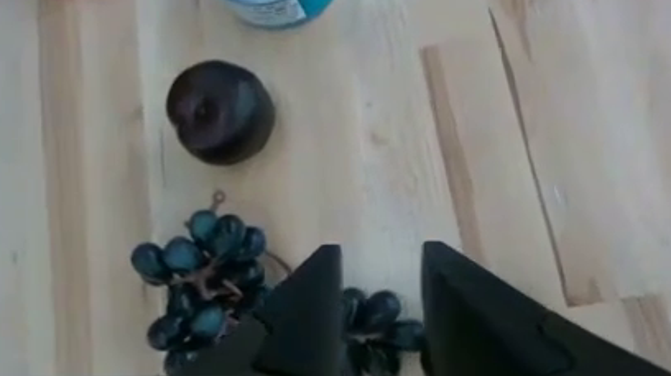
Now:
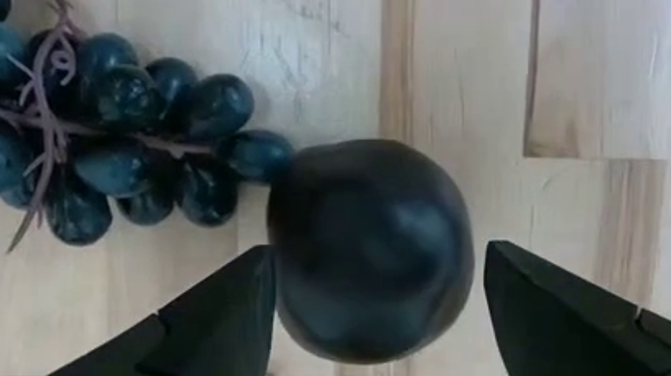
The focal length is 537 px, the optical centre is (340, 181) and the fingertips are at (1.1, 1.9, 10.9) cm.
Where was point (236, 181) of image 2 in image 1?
[397, 350]
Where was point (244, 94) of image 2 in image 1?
[395, 300]
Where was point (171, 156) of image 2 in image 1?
[359, 342]
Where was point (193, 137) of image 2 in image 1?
[369, 329]
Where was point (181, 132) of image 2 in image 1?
[362, 327]
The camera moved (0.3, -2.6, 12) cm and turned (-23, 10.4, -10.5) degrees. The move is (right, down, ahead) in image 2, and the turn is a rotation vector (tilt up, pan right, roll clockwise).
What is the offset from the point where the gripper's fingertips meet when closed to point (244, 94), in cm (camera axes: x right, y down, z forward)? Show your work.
In image 1: (395, 300)
Lens distortion: small
Corrected for the turn = (395, 300) rotated by (23, -10.4, 10.5) degrees = (294, 81)
Parallax in x = 294 − 244 = 50 px
Pixels from centre = 294 − 340 = -46 px
Depth = (focal length × move right − pixels from centre × move ahead) ÷ parallax = (537 × 0.3 − (-46) × 12) ÷ 50 = (161.1 − (-552)) ÷ 50 = 713.1 ÷ 50 = 14.3 cm
Right of the camera = (x − centre x) × depth ÷ focal length = (244 − 340) × 14.3 ÷ 537 = -2.6 cm
Down from the camera = (y − centre y) × depth ÷ focal length = (94 − 181) × 14.3 ÷ 537 = -2.3 cm
Offset = (right, down, depth) − fingertips = (-2.6, -2.3, 14.3) − (1.1, 1.9, 10.9) = (-3.7, -4.2, 3.4) cm
If I closed now, would that point be between the fingertips? no
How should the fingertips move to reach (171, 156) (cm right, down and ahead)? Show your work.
In image 1: (359, 342)
Lens distortion: small
Corrected for the turn = (359, 342) rotated by (23, -10.4, 10.5) degrees = (252, 115)
Parallax in x = 252 − 171 = 81 px
Pixels from centre = 252 − 340 = -88 px
Depth = (focal length × move right − pixels from centre × move ahead) ÷ parallax = (537 × 0.3 − (-88) × 12) ÷ 81 = (161.1 − (-1056)) ÷ 81 = 1217.1 ÷ 81 = 15.0 cm
Right of the camera = (x − centre x) × depth ÷ focal length = (171 − 340) × 15.0 ÷ 537 = -4.7 cm
Down from the camera = (y − centre y) × depth ÷ focal length = (156 − 181) × 15.0 ÷ 537 = -0.7 cm
Offset = (right, down, depth) − fingertips = (-4.7, -0.7, 15.0) − (1.1, 1.9, 10.9) = (-5.8, -2.6, 4.1) cm
If I closed now, would that point be between the fingertips? no
